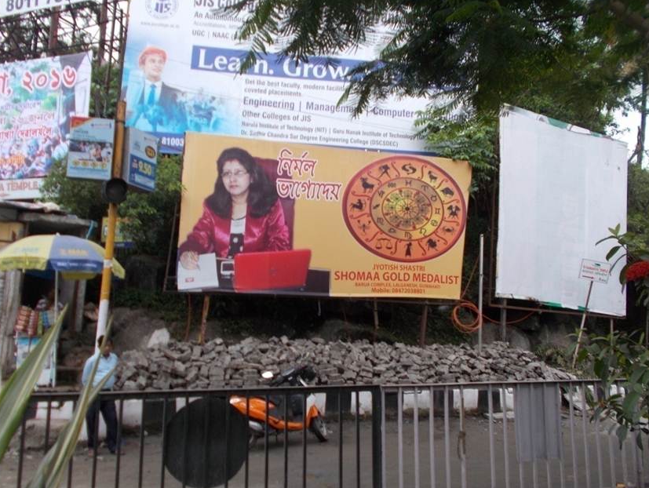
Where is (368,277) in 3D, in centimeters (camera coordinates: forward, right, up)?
(1320, 92, -70)

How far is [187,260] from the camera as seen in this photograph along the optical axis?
1252 centimetres

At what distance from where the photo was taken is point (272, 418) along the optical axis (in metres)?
6.54

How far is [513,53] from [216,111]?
12.2 metres

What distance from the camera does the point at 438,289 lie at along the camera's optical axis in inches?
533

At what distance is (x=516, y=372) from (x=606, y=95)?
26.2 feet

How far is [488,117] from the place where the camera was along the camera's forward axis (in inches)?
227

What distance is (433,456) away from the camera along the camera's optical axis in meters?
5.11

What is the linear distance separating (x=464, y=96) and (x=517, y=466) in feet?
10.6

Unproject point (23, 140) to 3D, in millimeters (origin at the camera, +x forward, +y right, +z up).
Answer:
(16779, -8045, 2752)

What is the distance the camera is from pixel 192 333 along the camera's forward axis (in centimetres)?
1415

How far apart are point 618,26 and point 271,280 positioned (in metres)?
8.98

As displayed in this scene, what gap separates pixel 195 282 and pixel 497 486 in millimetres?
8172

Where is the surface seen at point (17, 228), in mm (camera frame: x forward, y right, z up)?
(12892, -6312, 313)

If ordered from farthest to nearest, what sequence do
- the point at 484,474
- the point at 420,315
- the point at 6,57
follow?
the point at 6,57, the point at 420,315, the point at 484,474

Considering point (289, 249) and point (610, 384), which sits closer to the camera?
point (610, 384)

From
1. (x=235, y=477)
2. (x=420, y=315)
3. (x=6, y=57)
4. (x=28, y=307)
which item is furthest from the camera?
(x=6, y=57)

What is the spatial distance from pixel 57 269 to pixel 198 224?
3.16 meters

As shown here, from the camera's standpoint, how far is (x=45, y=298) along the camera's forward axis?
42.2 feet

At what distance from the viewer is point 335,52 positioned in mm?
4914

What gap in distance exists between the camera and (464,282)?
52.1 ft

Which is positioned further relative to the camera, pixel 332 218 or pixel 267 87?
pixel 267 87

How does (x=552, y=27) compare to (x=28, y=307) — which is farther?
(x=28, y=307)
